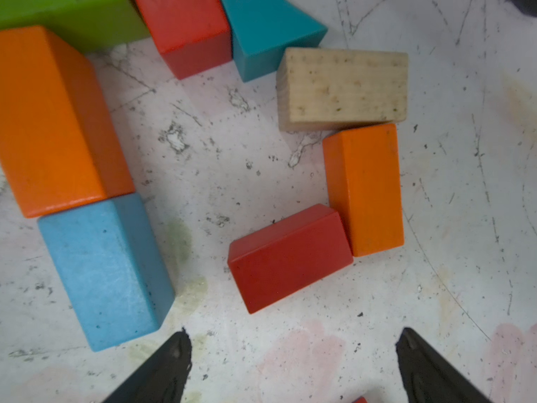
In the wrist cam, what up/down offset separates the end effector's pointing axis from the green block near [94, 24]? Use centimeters.
Answer:
Jog 11 cm up.
How far ahead of the fingertips is the orange block near [30, 82], measured along the gripper's pointing direction? Use centimeters.
Answer:
3 cm.
How far would the fingers have to move in a straight line to touch the light blue block near [99, 238]? Use centimeters.
Answer:
I'd put it at 9 cm.
What lateral correction lines the TCP up with the orange block near [30, 82]? Use centimeters.
Answer:
Roughly 9 cm to the left.
